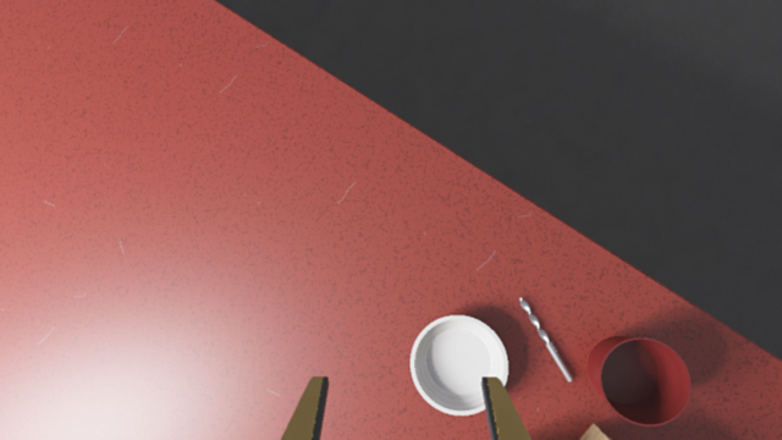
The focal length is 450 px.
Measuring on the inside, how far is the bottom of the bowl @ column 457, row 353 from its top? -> 1.6 cm
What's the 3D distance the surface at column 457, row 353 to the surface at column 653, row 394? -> 16.3 cm
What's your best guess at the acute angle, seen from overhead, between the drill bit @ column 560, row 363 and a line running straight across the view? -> 60 deg
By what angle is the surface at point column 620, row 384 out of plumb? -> 90 deg
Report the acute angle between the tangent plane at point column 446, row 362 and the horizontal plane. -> 0 deg
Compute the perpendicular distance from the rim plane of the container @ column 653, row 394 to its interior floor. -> 4.3 cm
